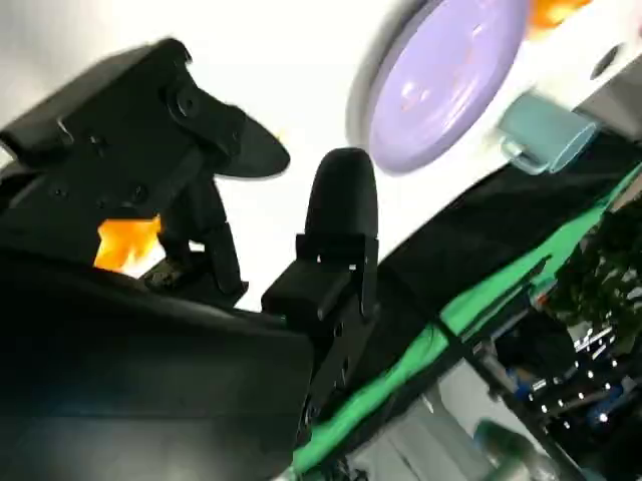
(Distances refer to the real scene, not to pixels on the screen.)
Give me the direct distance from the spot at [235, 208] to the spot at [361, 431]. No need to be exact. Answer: 84 centimeters.
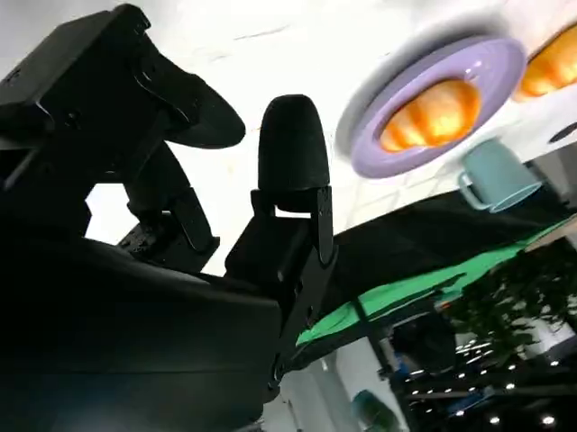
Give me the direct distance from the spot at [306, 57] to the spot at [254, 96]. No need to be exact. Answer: 5 centimeters.
